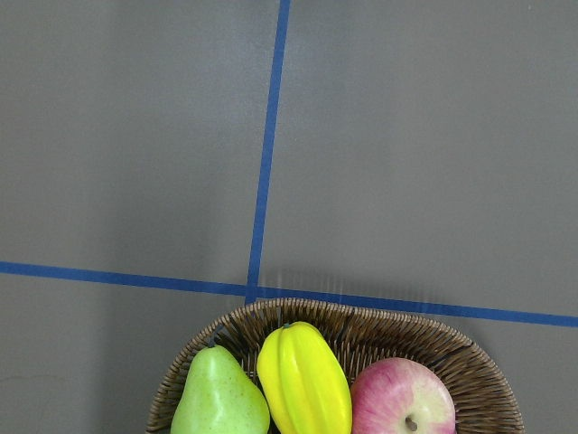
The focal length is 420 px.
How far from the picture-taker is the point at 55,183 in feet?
1.261

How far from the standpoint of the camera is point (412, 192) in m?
0.409

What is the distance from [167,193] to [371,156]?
0.199 m

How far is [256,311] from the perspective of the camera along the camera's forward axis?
348 millimetres

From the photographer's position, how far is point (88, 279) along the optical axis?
37.8 cm

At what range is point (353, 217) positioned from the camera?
0.402 m

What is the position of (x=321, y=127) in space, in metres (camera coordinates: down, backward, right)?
(-0.087, -0.409, 0.031)

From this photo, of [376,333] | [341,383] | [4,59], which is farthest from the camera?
[4,59]

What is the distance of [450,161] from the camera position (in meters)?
0.415

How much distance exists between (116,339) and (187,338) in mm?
62

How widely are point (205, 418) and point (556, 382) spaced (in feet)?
1.092

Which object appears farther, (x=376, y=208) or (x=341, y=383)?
(x=376, y=208)

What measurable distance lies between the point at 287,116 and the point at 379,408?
0.268 metres

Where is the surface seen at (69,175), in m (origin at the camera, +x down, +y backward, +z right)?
(-0.037, -0.386, -0.204)

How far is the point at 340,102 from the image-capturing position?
41.3cm

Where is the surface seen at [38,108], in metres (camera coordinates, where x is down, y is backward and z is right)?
(-0.101, -0.390, -0.236)

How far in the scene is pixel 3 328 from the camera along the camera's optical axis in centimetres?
36.8

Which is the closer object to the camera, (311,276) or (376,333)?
(376,333)

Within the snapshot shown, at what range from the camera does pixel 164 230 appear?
0.387 metres

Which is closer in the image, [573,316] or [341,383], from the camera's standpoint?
[341,383]

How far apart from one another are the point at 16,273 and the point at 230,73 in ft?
0.886

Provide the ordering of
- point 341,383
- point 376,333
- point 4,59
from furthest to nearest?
point 4,59
point 376,333
point 341,383

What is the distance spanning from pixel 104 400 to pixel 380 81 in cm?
39.6
